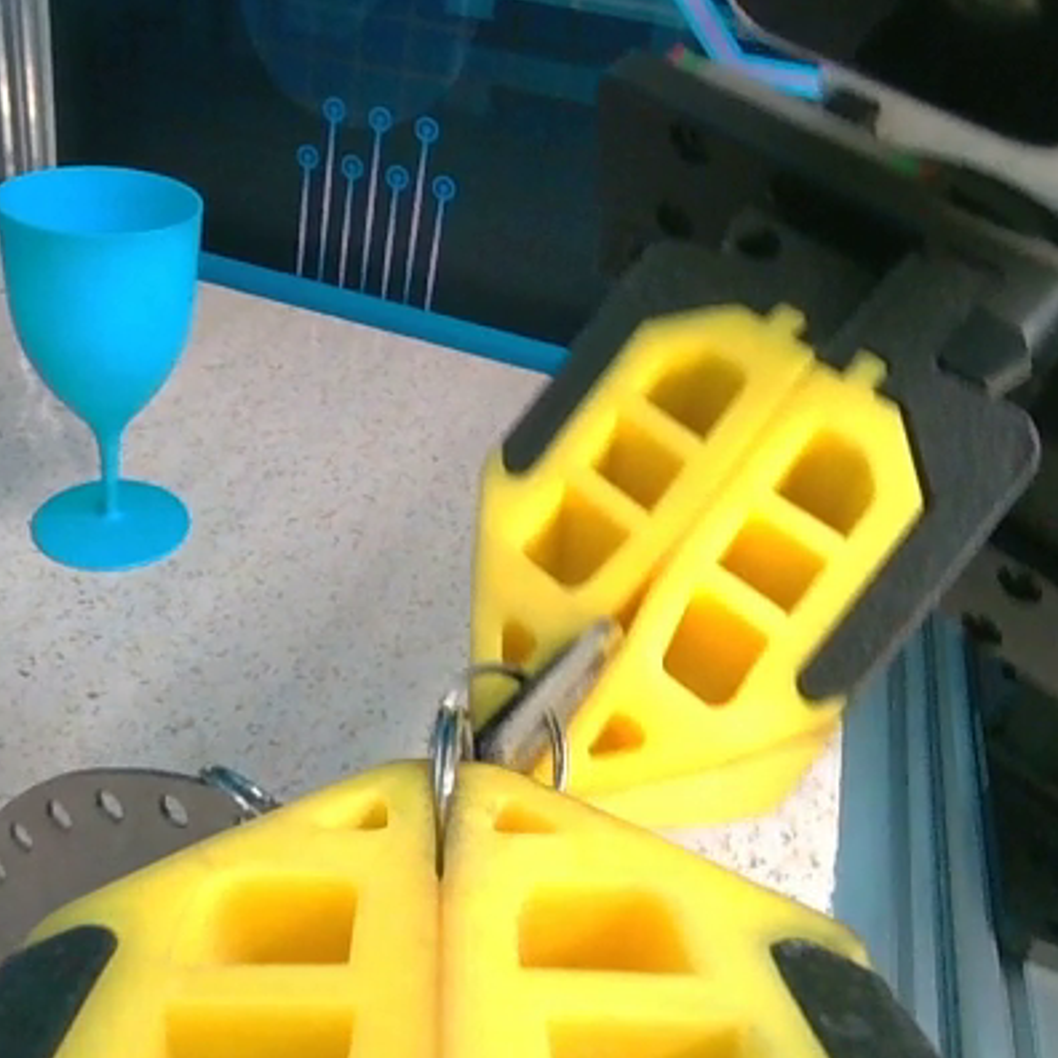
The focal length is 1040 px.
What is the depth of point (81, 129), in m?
0.852
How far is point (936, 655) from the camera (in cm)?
49.6
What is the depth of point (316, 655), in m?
0.448
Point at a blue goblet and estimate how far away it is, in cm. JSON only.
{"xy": [97, 241], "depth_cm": 39.2}
